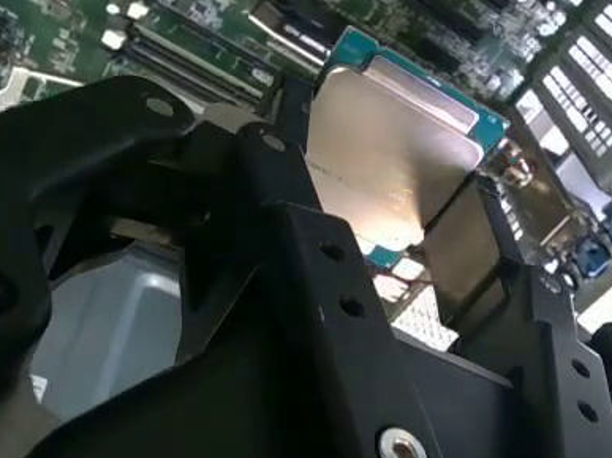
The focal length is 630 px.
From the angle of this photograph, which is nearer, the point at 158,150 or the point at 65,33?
the point at 158,150

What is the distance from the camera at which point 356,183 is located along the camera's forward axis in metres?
0.154

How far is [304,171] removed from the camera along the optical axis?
11.0 centimetres

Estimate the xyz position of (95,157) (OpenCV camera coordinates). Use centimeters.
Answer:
(-3.1, -1.1, 9.4)

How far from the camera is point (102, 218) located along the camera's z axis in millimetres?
105

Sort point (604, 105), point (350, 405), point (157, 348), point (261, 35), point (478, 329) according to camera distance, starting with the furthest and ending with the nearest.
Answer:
point (157, 348) → point (261, 35) → point (604, 105) → point (478, 329) → point (350, 405)

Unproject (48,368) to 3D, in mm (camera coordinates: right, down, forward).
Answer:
(-135, 73, 349)

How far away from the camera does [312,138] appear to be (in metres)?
0.147

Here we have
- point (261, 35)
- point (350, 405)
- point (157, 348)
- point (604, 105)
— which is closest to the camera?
point (350, 405)

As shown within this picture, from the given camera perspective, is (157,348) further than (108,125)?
Yes

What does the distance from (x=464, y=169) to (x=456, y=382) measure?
76mm

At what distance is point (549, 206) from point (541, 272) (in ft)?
0.585

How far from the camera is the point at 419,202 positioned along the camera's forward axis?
156mm

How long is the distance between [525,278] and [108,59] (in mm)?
287

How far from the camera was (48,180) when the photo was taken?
8.6 cm

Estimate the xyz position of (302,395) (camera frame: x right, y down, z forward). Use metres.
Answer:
(0.000, 0.018, 0.071)

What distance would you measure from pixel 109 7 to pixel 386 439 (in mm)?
305

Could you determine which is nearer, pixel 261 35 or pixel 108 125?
pixel 108 125

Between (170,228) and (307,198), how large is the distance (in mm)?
25

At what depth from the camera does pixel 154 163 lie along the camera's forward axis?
0.107 m

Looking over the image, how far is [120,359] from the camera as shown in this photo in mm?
378

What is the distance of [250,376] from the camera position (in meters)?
0.075

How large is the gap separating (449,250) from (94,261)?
8.2 centimetres
